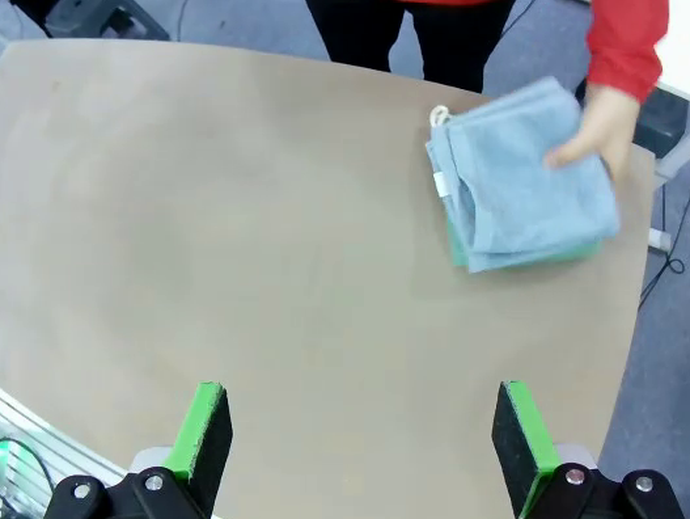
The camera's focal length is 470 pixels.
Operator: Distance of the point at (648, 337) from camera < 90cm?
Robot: No
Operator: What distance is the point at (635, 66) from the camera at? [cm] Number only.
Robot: 38.8
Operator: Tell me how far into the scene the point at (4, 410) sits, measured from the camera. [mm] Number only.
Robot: 718
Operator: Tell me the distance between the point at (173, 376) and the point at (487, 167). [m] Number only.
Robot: 0.439
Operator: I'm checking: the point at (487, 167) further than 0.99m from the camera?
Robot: No
